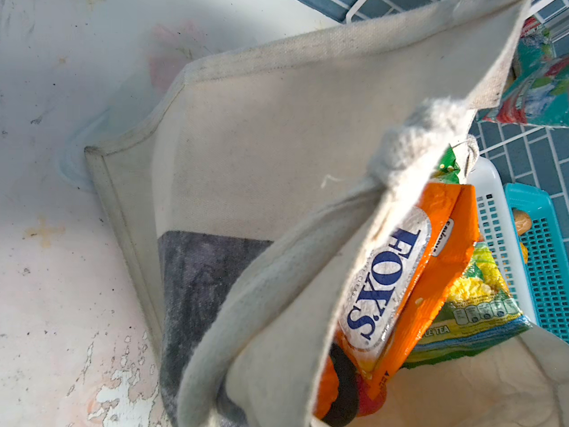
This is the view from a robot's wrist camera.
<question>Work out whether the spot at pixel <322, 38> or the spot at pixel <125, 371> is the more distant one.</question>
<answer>the spot at pixel <125, 371></answer>
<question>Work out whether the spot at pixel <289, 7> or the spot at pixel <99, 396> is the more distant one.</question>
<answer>the spot at pixel <289, 7></answer>
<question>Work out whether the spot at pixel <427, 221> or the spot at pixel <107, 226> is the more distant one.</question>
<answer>the spot at pixel <107, 226></answer>
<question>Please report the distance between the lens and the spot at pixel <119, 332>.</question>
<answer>24.7 cm</answer>
